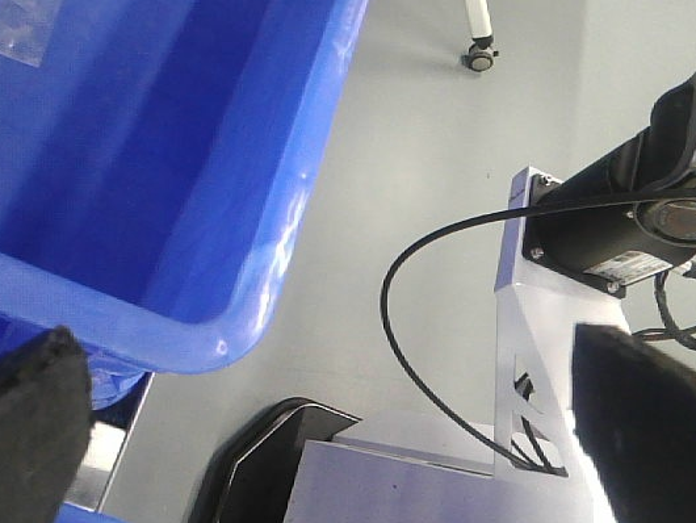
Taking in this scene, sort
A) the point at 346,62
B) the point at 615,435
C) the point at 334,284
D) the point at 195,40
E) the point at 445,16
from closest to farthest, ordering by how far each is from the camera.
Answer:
the point at 615,435
the point at 346,62
the point at 195,40
the point at 334,284
the point at 445,16

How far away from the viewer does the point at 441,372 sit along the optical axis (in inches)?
49.29

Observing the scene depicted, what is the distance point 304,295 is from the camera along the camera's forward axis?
1.203 m

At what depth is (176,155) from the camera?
393 mm

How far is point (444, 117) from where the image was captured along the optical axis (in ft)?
4.839

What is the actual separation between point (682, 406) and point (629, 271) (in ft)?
1.398

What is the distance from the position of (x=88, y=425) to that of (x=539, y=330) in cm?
41.0

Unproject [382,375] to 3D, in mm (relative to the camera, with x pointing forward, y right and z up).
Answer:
(1216, 64, -210)

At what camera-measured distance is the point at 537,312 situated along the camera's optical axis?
18.31 inches

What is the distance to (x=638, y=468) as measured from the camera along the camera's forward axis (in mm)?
84

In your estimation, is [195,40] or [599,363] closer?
[599,363]

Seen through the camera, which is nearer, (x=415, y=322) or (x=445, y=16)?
(x=415, y=322)

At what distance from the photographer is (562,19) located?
1744mm

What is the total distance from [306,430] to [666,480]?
1014 millimetres

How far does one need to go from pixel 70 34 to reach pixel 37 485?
0.361 metres

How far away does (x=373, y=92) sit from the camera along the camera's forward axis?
141.9cm

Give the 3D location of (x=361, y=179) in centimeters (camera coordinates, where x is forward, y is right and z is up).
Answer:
(133.5, 2.9, 17.1)

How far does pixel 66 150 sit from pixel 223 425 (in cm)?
77.6

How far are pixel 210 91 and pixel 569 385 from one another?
0.319 meters

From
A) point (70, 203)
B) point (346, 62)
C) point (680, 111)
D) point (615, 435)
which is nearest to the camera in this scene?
point (615, 435)

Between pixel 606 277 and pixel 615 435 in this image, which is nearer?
pixel 615 435

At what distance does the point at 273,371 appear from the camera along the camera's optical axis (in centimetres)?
113.1

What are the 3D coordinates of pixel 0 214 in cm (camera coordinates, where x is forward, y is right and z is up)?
(32.8, -17.9, 2.4)
